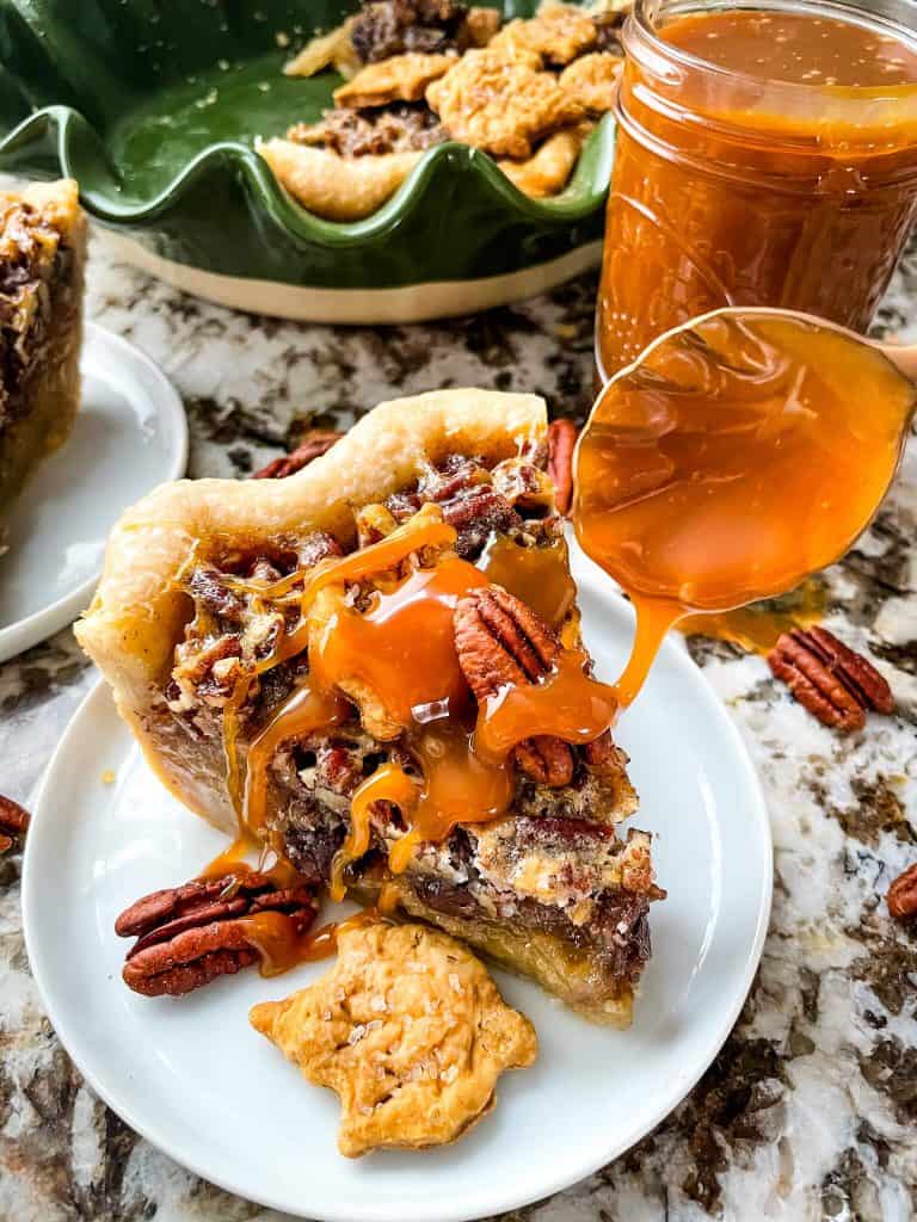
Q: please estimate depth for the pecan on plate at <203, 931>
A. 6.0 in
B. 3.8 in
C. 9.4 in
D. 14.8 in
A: C. 9.4 in
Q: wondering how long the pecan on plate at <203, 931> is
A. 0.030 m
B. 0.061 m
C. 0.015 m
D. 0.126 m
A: A. 0.030 m
